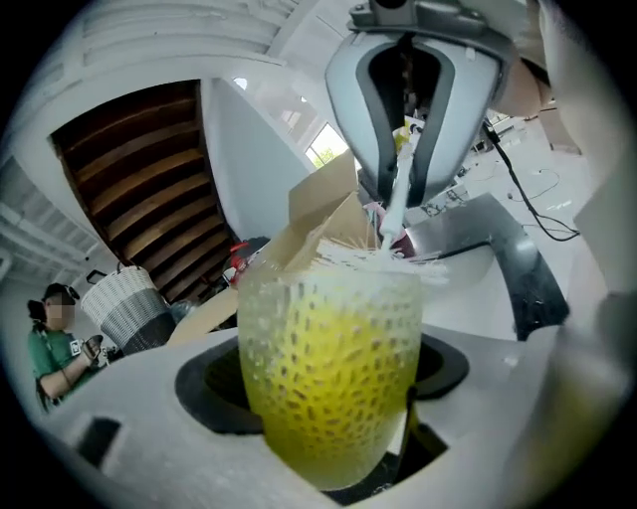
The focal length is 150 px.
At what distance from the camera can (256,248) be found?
120.4 centimetres

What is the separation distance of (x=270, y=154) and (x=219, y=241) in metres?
1.441

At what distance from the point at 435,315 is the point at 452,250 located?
208mm

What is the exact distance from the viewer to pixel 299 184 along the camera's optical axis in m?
0.963

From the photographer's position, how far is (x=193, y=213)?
4.362 feet

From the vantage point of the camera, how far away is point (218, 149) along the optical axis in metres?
1.170

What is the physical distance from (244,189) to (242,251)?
67.2cm

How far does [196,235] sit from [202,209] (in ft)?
1.051

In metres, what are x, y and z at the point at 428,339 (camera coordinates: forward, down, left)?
(0.068, 0.051, -0.060)

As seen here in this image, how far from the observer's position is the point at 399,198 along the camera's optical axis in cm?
6.0

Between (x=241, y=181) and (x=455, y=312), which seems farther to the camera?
(x=241, y=181)

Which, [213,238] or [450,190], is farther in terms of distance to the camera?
[213,238]

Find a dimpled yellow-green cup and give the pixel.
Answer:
[330, 375]

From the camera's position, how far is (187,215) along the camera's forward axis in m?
1.283

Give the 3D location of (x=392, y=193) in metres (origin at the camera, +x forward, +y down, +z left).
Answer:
(0.062, -0.026, -0.031)

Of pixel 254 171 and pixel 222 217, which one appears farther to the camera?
pixel 222 217

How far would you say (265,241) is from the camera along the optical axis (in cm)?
132.3

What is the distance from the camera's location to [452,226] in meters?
0.421
